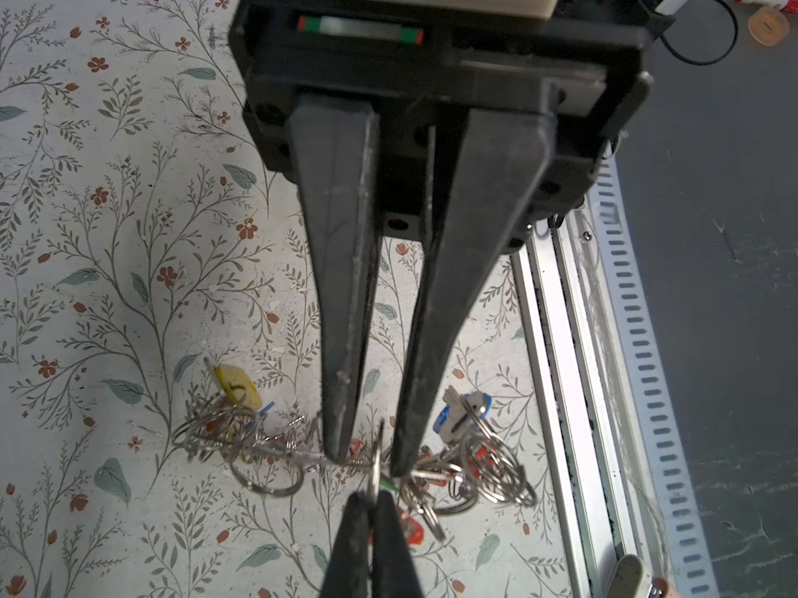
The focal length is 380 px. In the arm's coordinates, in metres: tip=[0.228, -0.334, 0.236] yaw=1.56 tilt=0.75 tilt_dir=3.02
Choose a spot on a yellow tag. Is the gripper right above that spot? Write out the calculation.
Yellow tag: pixel (234, 380)
Spot straight below the gripper: (336, 446)
Error right in the image ≈ -0.084 m
Error up in the image ≈ 0.048 m
Image right, in the arm's axes = (cos(yaw), sin(yaw)) = (cos(1.56), sin(1.56)) = (0.011, 1.000)
Image up, in the arm's axes = (-sin(yaw), cos(yaw)) = (-1.000, 0.011)
Move = error right × image right + error up × image up = -0.084 × (0.011, 1.000) + 0.048 × (-1.000, 0.011) = (-0.049, -0.083) m
Goal = tip + move = (0.228, -0.334) + (-0.049, -0.083) = (0.179, -0.417) m
Distance to move = √((-0.049)² + (-0.083)²) = 0.096 m
Lined up (within 0.02 m)? 0.096 ≥ 0.02, so no
